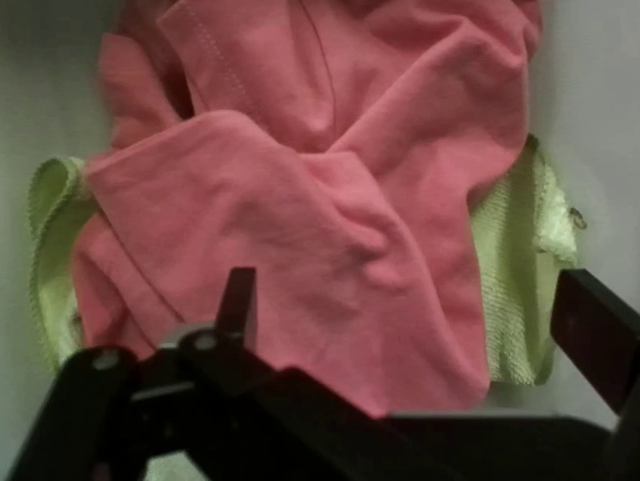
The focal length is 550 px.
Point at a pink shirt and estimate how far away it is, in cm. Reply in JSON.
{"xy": [315, 55], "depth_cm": 20.6}
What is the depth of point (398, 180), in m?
0.210
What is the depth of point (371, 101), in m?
0.207
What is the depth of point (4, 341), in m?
0.227
